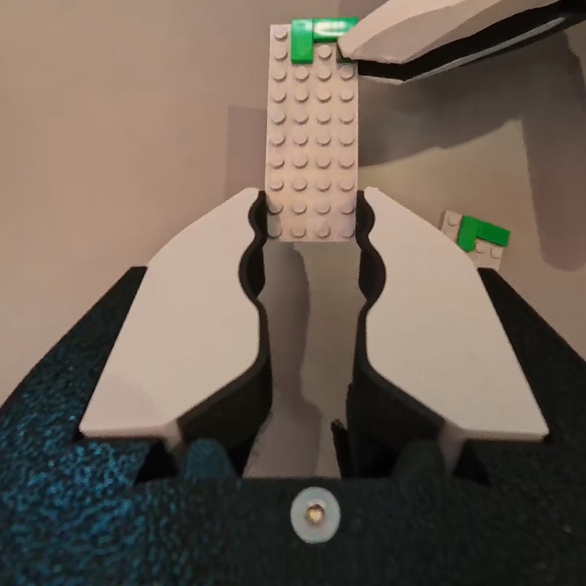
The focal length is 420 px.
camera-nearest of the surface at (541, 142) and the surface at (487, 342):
surface at (487, 342)
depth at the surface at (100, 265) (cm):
18
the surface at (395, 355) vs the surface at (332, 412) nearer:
surface at (395, 355)
